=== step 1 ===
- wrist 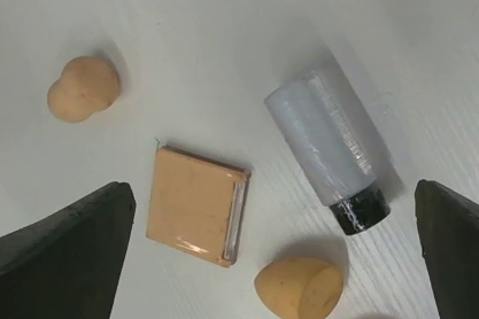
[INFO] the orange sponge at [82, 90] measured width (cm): 3.7
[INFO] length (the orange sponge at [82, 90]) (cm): 5.3
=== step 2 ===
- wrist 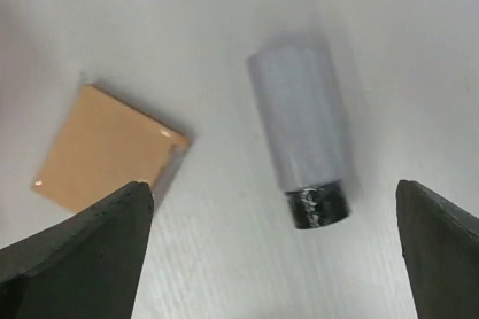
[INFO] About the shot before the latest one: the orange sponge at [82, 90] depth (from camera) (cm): 32.3
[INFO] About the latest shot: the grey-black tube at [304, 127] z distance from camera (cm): 24.2
